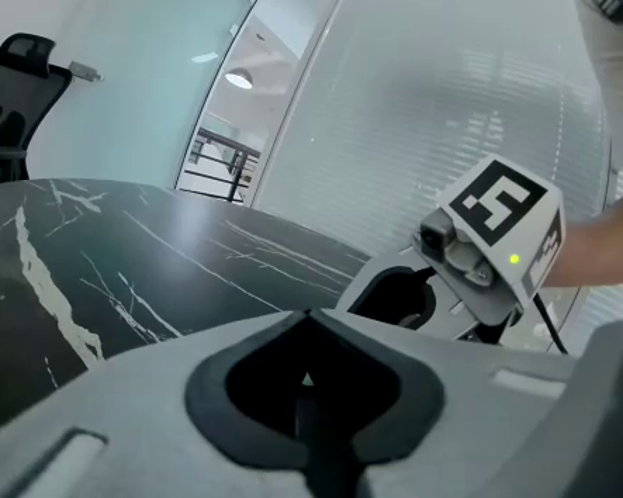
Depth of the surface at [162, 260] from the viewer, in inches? 7.8 in
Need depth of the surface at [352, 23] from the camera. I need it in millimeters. 589 mm
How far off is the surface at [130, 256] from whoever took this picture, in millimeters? 176 mm
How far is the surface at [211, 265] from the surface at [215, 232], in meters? 0.110 m
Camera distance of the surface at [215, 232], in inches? 13.0 in
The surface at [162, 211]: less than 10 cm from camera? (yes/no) No
